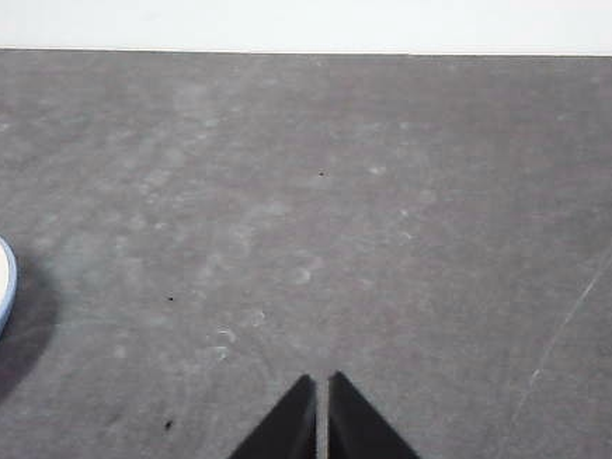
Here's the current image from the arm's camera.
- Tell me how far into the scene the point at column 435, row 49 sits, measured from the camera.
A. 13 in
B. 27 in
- B. 27 in
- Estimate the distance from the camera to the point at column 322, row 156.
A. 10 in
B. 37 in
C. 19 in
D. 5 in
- C. 19 in
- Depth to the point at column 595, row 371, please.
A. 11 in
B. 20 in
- A. 11 in
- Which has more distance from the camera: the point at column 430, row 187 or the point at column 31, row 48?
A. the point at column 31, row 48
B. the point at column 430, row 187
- A. the point at column 31, row 48
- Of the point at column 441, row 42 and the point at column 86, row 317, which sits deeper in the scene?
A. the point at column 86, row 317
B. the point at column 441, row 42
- B. the point at column 441, row 42
